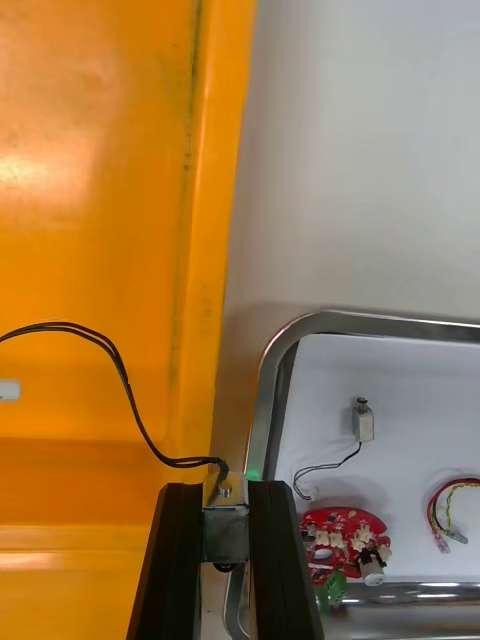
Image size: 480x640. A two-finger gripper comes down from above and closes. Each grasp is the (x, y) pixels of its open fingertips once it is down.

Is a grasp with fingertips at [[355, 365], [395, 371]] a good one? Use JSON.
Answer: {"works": false, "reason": "misses"}

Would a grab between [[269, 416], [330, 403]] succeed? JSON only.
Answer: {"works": false, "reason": "misses"}

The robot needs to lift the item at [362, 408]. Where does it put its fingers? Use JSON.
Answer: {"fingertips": [[336, 418], [384, 413]]}

